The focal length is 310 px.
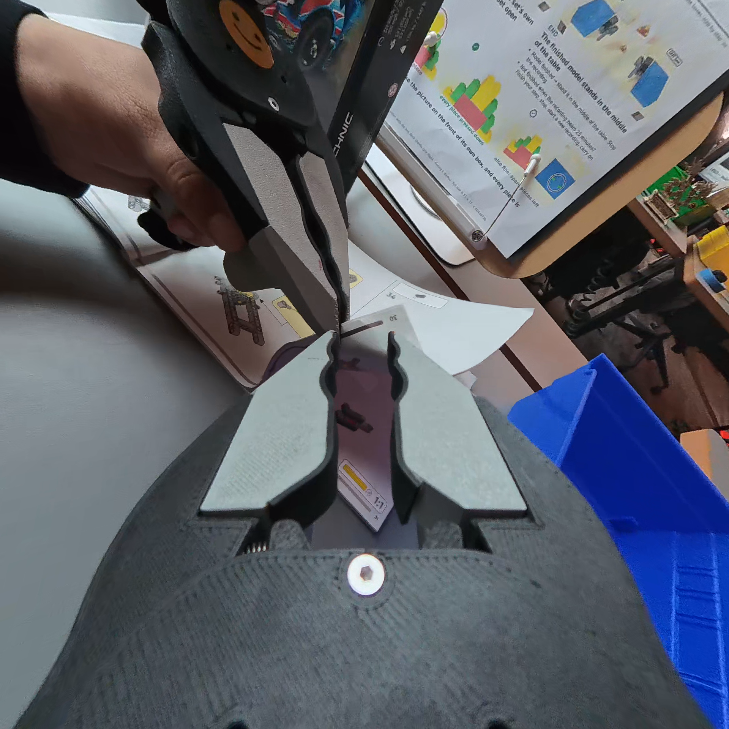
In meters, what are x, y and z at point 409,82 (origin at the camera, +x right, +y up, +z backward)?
(0.048, 0.300, -0.325)

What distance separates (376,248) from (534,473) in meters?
0.332

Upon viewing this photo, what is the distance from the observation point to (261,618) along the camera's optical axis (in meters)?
0.045

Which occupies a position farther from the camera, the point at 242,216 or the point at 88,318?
the point at 88,318

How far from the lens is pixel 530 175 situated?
31.9 cm

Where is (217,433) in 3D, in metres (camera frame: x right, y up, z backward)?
(-0.039, -0.018, -0.081)

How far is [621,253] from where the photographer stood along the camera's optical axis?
4.357 ft

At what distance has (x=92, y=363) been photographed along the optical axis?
187mm

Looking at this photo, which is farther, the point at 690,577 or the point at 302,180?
the point at 690,577

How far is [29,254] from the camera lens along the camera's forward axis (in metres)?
0.195

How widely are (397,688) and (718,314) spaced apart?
1696 millimetres

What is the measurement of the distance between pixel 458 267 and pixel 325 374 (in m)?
0.382

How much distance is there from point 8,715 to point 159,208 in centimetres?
24.6

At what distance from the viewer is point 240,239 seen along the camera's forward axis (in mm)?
146

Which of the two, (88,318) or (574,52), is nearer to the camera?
(88,318)

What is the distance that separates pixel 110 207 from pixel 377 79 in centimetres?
23.6

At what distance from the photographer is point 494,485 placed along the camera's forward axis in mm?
68

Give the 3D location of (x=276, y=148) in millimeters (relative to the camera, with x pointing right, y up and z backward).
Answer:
(-45, 112, -158)

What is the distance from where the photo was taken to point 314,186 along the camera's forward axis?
155 mm

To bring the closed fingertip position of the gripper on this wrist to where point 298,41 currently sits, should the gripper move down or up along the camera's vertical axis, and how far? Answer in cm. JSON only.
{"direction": "up", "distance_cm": 27.0}

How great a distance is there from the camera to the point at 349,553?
0.172 feet

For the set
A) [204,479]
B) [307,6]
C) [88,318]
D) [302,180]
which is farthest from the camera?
[307,6]

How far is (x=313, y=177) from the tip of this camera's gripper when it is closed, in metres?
0.085

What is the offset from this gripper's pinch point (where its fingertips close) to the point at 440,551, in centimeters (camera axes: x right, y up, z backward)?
(1.4, -4.7, 9.9)

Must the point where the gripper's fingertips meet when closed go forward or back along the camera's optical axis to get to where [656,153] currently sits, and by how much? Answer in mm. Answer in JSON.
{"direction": "forward", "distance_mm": 137}

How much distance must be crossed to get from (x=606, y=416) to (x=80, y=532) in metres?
0.419

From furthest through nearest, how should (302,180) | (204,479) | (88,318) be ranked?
1. (88,318)
2. (302,180)
3. (204,479)
